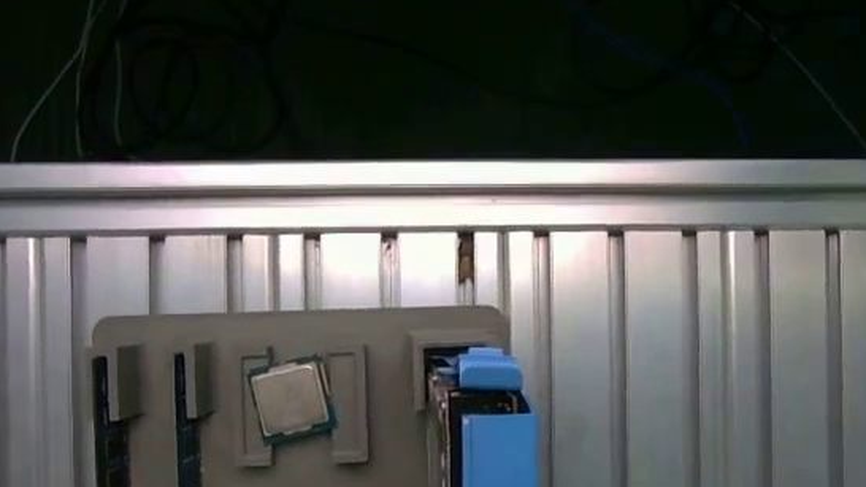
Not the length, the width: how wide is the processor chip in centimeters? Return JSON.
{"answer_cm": 3.6}

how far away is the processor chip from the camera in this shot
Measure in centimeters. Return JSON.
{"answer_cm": 30.5}

